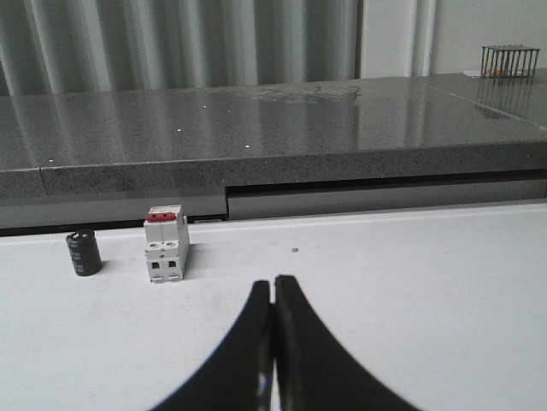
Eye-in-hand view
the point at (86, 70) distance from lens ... 106.8 cm
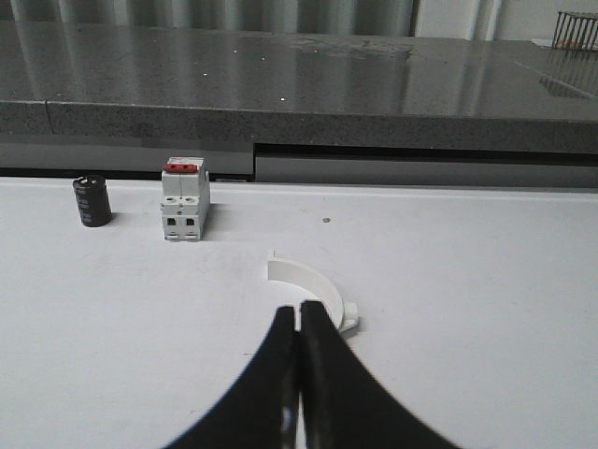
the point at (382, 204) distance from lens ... 54.5 cm
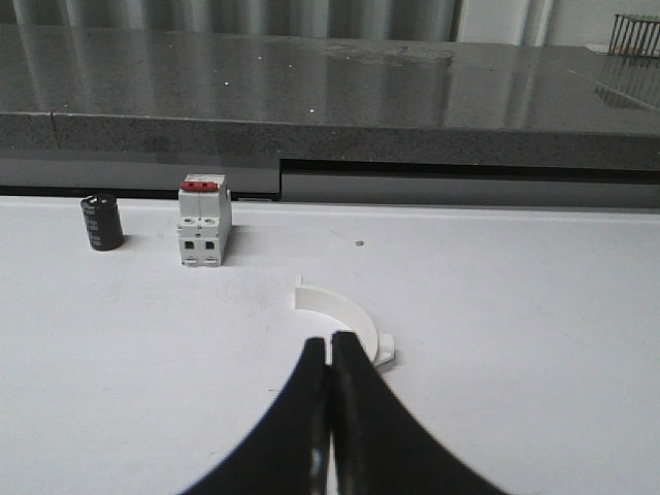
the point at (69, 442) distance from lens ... 29.8 cm
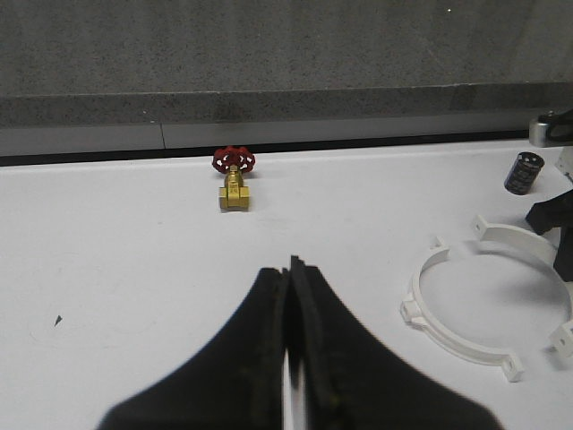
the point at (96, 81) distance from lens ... 52.1 cm
